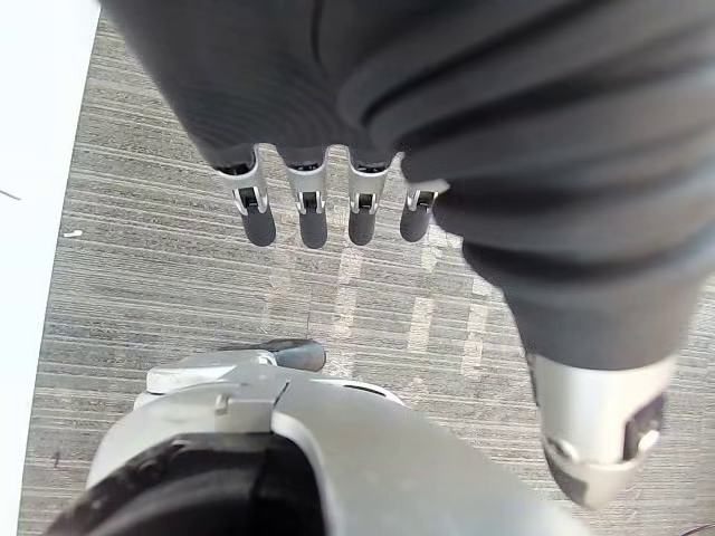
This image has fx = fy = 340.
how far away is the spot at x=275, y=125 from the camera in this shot 8.7 centimetres
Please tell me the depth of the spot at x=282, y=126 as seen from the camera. 8.7 centimetres
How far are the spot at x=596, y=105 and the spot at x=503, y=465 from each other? 76.8 centimetres
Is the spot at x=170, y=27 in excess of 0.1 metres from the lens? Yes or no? No
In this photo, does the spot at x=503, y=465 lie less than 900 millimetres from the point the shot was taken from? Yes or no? Yes
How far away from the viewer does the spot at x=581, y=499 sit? 8.5 centimetres
